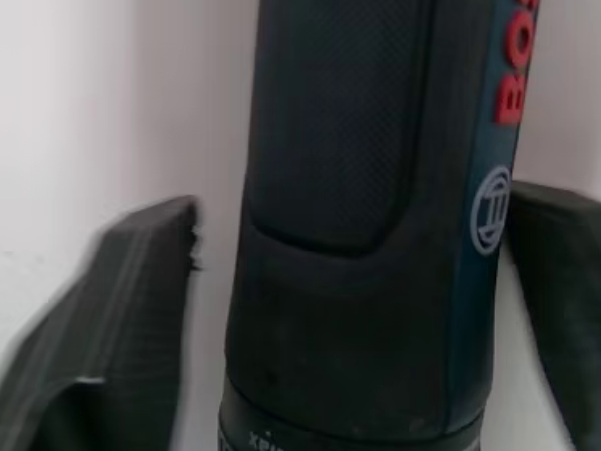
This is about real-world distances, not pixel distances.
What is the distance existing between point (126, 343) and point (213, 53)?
51 millimetres

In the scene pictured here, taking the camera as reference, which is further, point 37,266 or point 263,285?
point 37,266

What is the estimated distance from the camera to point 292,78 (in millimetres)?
80

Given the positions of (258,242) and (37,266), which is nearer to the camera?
(258,242)

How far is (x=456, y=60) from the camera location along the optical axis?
0.072 m

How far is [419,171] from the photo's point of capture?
0.250ft

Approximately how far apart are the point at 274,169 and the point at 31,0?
0.058m

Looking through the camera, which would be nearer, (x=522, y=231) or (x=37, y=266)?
(x=522, y=231)

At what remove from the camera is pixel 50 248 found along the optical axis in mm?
119

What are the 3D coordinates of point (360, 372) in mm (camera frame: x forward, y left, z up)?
(86, -8, -19)

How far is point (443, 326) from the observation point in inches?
3.25

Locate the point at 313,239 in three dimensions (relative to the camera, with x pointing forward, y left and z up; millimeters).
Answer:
(83, -2, -2)

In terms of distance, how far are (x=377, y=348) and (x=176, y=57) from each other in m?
0.057

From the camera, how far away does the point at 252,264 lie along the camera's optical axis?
9.1 cm

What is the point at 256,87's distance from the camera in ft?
0.280

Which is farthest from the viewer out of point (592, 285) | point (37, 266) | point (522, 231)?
point (37, 266)

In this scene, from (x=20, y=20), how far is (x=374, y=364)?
3.29 inches

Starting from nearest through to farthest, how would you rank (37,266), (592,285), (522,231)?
(592,285) → (522,231) → (37,266)

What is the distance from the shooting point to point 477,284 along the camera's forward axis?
8.4 cm

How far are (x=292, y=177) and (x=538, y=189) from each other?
0.131 ft

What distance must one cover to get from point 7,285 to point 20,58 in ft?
0.144

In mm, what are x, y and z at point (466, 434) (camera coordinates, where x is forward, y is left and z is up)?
(91, -23, -29)

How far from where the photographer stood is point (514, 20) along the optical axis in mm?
74
